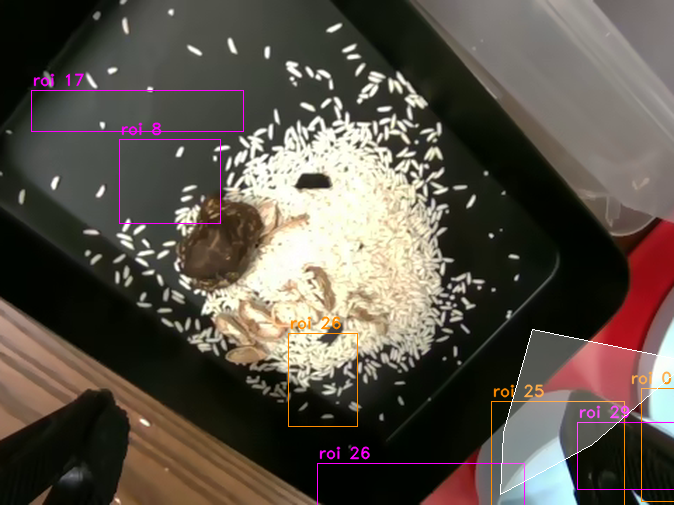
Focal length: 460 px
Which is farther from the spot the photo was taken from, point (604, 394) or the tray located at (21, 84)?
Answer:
Point (604, 394)
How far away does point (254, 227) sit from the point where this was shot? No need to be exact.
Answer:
206 millimetres
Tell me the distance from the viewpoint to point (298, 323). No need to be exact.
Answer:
228 millimetres
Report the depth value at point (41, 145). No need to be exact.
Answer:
197 millimetres
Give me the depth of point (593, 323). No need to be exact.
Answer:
216 millimetres
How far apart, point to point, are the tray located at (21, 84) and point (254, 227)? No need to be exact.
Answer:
110 millimetres
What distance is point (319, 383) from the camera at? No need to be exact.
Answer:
245 millimetres
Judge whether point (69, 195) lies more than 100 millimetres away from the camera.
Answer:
Yes
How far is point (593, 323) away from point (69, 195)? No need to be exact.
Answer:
250 millimetres
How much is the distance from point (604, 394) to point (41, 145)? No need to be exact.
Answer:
329 millimetres
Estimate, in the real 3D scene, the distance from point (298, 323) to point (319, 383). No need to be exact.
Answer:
41 millimetres
